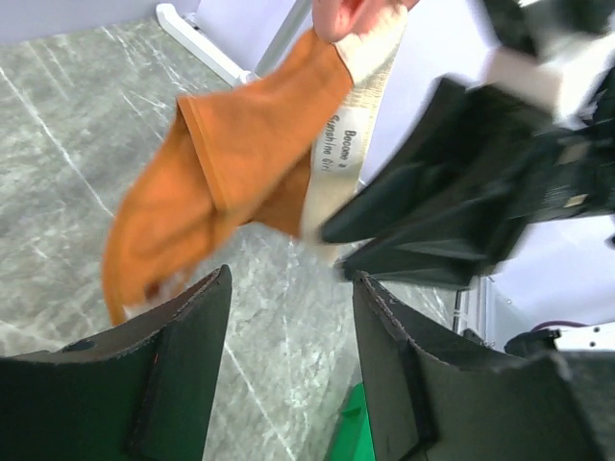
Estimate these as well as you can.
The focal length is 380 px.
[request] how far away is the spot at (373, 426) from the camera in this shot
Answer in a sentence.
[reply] From the look of it, the spot at (373, 426) is 107mm from the camera.
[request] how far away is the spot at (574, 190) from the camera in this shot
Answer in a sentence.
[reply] From the look of it, the spot at (574, 190) is 212mm from the camera.
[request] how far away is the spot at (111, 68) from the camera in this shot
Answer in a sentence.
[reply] From the look of it, the spot at (111, 68) is 491mm from the camera.
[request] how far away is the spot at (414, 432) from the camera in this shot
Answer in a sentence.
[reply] From the look of it, the spot at (414, 432) is 66mm from the camera.
